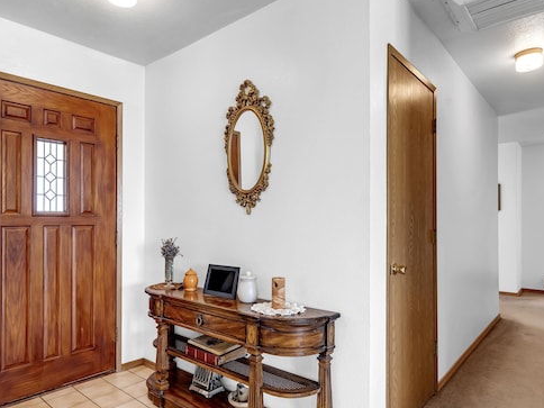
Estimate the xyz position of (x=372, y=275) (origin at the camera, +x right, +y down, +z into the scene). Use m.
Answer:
(0.48, 0.35, 1.91)

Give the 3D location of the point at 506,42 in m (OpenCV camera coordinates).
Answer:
(1.68, -1.16, 2.96)

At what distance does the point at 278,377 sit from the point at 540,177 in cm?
670

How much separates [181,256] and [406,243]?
156 cm

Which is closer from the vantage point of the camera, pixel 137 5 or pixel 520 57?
pixel 137 5

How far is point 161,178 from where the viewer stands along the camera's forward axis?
3.04m

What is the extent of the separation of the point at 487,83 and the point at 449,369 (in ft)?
8.48

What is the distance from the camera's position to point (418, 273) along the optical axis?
2.49 meters

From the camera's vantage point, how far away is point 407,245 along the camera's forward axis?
7.62ft

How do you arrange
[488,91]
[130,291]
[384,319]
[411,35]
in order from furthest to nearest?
[488,91]
[130,291]
[411,35]
[384,319]

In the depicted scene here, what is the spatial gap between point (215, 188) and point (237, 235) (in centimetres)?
39

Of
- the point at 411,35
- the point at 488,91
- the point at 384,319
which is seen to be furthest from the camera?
the point at 488,91

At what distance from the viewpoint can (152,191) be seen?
10.2ft

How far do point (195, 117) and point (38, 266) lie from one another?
1.50m

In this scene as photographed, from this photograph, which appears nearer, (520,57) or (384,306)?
(384,306)

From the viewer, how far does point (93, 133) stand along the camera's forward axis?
2.86 m

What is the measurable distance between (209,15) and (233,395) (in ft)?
7.71

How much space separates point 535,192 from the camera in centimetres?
688

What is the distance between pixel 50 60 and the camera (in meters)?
2.64

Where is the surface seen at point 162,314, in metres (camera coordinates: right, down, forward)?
(-0.71, 0.71, 2.43)

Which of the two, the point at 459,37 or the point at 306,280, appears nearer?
the point at 306,280

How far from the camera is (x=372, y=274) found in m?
1.91

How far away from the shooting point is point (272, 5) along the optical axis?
7.63 feet
